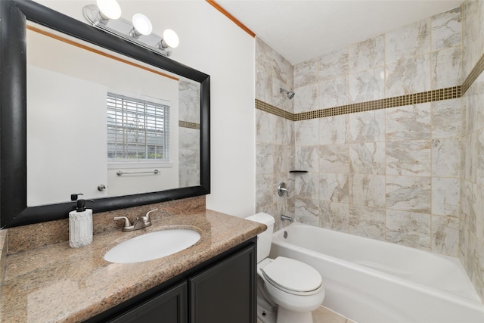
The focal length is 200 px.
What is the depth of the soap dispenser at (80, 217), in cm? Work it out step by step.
Edges: (80, 193), (80, 247)
Physical span ≈ 22.2 cm
Span in pixels = 247 − 193 = 54 px
Depth = focal length × physical span ÷ span in pixels = 200 × 22.2 ÷ 54 = 82.2 cm
